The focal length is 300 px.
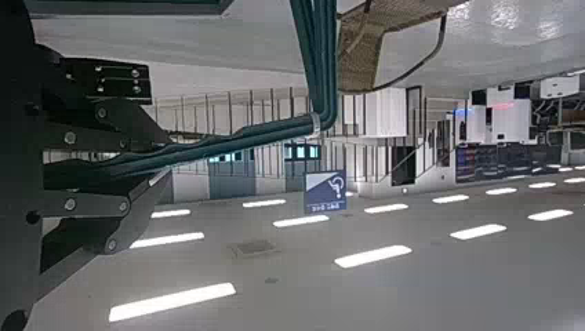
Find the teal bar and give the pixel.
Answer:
(315, 69)

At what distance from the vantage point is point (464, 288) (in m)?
3.275

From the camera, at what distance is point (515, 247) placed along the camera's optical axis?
167.16 inches

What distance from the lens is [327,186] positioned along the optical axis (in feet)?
13.251

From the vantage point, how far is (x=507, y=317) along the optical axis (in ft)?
8.968

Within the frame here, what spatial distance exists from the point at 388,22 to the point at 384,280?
9.613ft

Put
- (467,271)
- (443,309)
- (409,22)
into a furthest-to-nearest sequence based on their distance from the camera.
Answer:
1. (467,271)
2. (443,309)
3. (409,22)

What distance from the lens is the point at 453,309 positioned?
292.5cm

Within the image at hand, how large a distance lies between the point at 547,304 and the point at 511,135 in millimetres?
3581

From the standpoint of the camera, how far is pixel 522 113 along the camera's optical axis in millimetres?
5434

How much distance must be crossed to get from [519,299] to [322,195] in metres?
2.360

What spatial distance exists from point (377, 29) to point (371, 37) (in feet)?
0.167

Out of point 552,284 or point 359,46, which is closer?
point 359,46

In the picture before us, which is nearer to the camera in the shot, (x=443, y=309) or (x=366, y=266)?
(x=443, y=309)

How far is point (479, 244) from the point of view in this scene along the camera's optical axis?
441.5 centimetres

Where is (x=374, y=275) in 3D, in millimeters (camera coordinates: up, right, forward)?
(-1314, 989, 3689)

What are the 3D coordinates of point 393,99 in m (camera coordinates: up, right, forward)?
(1.210, 1.736, 5.220)

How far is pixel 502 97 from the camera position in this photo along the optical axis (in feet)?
17.805
